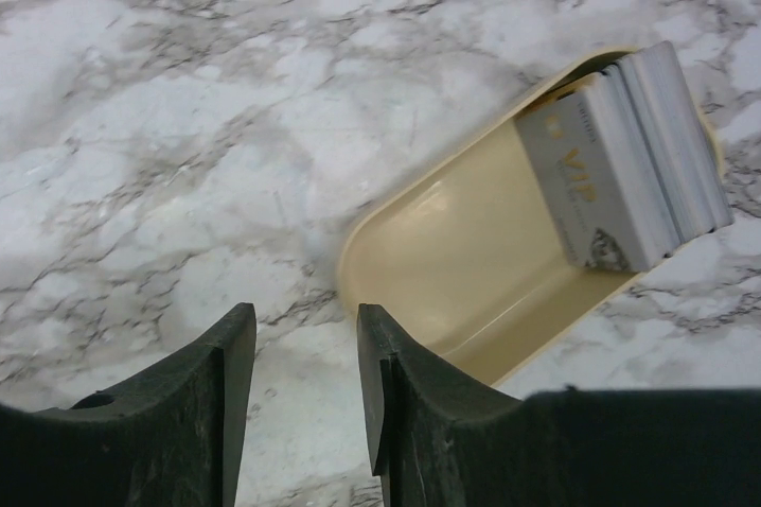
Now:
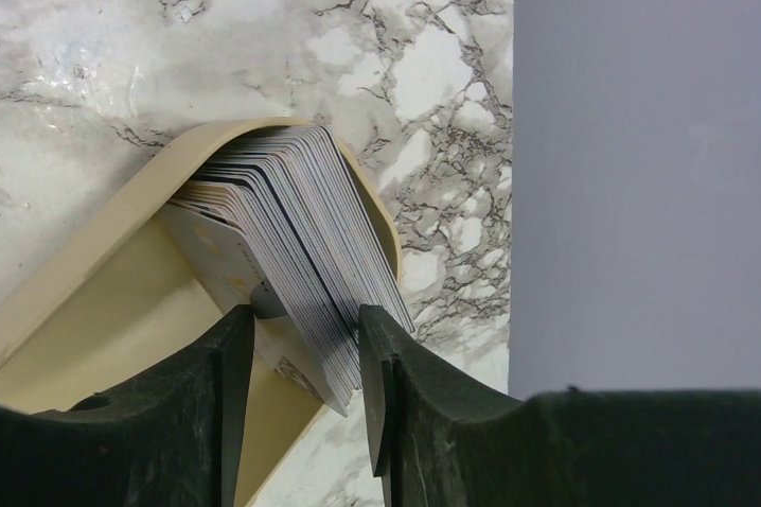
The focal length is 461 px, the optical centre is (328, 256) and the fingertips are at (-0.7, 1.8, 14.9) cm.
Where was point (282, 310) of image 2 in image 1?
[607, 161]
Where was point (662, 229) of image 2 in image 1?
out of view
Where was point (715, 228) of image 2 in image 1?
out of view
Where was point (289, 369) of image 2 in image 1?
[601, 244]
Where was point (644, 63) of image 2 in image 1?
out of view
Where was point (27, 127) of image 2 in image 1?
[471, 65]
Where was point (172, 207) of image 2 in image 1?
[531, 112]
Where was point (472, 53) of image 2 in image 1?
out of view
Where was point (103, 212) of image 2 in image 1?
[493, 118]
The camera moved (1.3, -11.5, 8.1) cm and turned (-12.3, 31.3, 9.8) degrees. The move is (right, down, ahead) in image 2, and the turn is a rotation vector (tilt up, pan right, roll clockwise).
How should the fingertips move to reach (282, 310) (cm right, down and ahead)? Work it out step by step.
Match in image 1: (607, 161)
Lens distortion: small
With the camera's turn undone = (607, 161) rotated by (12.3, -31.3, -9.8) degrees = (310, 49)
Shift in y = 49 - 310 = -261 px
Pixels from centre = 49 - 256 = -207 px
Depth = (focal length · move down - pixels from centre · move ahead) / shift = (461 · (-11.5) - (-207) · 8.1) / (-261) = (-5301.5 - (-1676.7)) / (-261) = -3624.8 / (-261) = 13.9 cm
Right of the camera = (x - centre x) · depth / focal length = (282 - 328) · 13.9 / 461 = -1.4 cm
Down from the camera = (y - centre y) · depth / focal length = (310 - 256) · 13.9 / 461 = 1.6 cm
Offset = (right, down, depth) - fingertips = (-1.4, 1.6, 13.9) - (-0.7, 1.8, 14.9) = (-0.7, -0.2, -1.0) cm
Between the fingers? yes
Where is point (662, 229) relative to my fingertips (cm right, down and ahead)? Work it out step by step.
Match in image 1: out of view, so can't triangulate
Depth ≈ 26.1 cm
Right of the camera ≈ 19.2 cm
Down from the camera ≈ -1.6 cm
Offset = (right, down, depth) - fingertips = (19.2, -1.6, 26.1) - (-0.7, 1.8, 14.9) = (19.9, -3.4, 11.2) cm
Between the fingers? no
